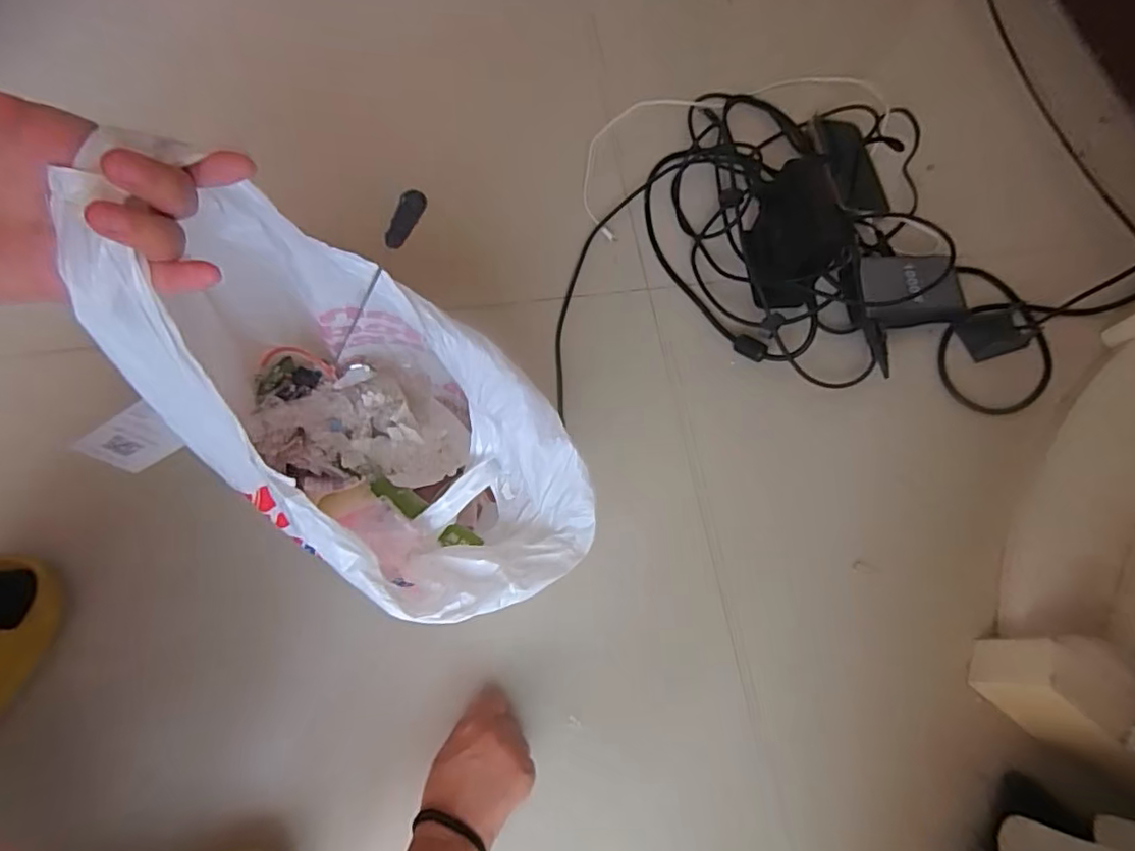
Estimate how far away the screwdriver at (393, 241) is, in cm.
36.5
